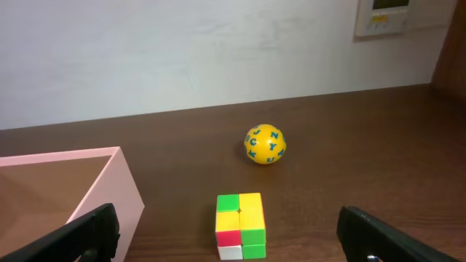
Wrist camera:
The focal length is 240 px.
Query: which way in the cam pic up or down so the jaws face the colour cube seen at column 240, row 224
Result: down
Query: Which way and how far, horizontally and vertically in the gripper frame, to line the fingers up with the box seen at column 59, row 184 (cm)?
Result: left 22.8, then down 12.3
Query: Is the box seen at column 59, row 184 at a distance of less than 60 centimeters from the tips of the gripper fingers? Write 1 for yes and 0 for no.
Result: 1
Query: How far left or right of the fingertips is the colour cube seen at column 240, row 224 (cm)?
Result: right 0.9
